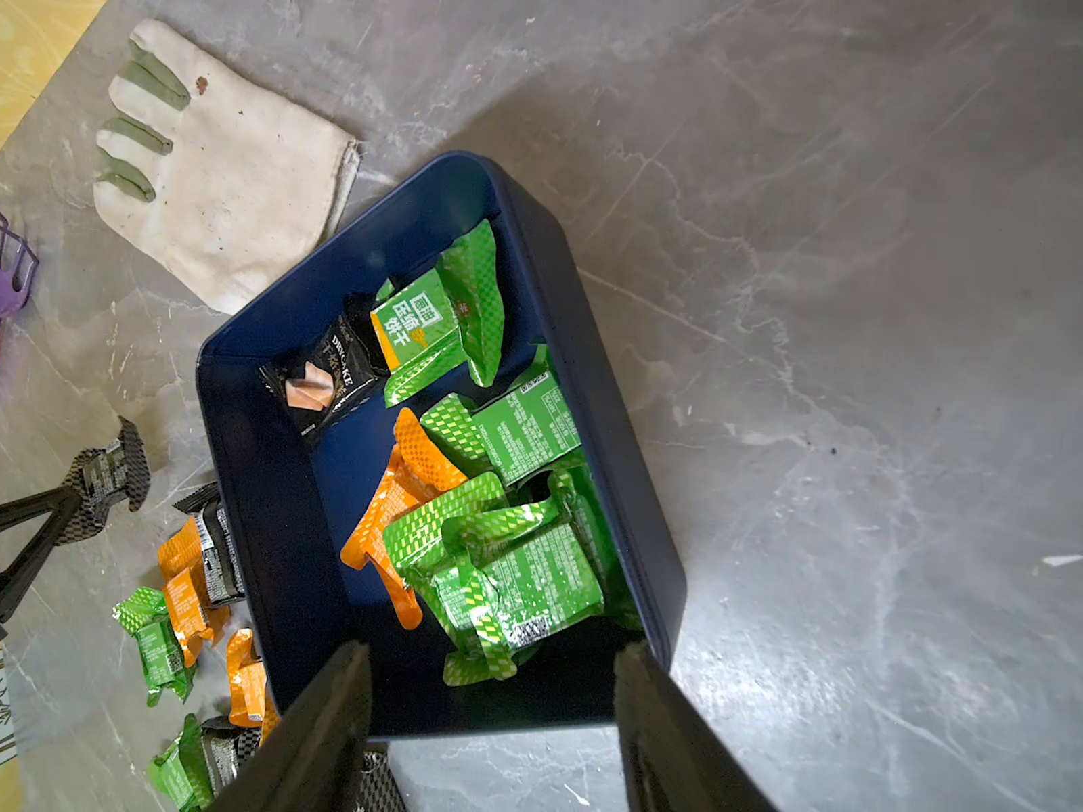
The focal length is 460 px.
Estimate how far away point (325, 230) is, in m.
0.266
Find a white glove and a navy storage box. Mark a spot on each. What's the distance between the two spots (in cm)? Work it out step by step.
White glove: at (225, 184), depth ≈ 30.2 cm
Navy storage box: at (297, 497), depth ≈ 26.6 cm
Gap in the image plane ≈ 19.7 cm
Depth gap = 30.2 − 26.6 = 3.6 cm
Distance = √(gap in the image plane² + depth gap²) = √(19.7² + 3.6²) = 20.0 cm
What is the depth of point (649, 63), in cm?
18.6
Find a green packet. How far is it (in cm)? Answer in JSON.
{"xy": [143, 613], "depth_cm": 35.2}
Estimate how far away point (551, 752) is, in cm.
21.6
